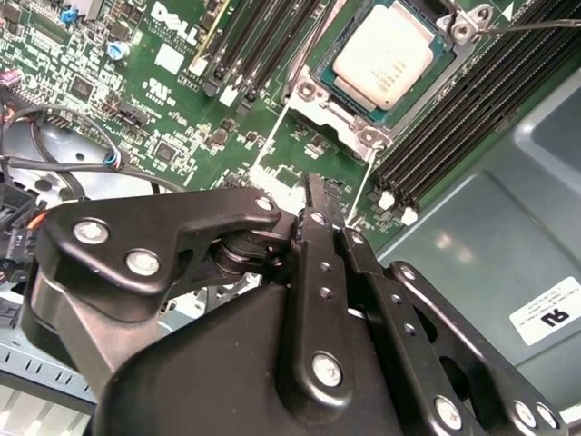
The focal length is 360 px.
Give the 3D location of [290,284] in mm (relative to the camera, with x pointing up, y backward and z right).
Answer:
(-17, -89, 0)

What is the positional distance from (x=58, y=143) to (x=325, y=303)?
242 millimetres

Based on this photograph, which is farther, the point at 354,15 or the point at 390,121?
the point at 390,121

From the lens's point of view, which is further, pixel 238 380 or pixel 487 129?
pixel 487 129

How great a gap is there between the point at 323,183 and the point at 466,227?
0.10 m

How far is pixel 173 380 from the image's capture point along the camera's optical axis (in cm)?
5.6

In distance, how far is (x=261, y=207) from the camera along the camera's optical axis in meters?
0.11

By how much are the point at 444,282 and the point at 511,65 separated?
125 millimetres

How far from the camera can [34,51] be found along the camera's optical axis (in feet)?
0.65

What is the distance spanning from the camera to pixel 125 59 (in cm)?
20.0

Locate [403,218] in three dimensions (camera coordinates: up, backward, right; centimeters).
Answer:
(-0.1, -23.3, 7.4)

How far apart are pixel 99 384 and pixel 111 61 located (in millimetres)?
194

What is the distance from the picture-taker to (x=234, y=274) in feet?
0.36

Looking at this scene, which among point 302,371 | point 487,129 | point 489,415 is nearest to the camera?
point 302,371

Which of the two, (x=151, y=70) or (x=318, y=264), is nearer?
(x=318, y=264)

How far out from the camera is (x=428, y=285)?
4.68 inches

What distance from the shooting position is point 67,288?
67mm

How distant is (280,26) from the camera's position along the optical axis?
187 mm

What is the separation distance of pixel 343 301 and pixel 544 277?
12.0 centimetres

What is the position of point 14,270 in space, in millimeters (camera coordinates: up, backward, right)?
(-27, -175, -135)

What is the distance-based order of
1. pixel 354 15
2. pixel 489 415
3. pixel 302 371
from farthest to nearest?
pixel 354 15 > pixel 489 415 > pixel 302 371

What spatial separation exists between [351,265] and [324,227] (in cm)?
1.6

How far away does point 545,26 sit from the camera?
14.8cm
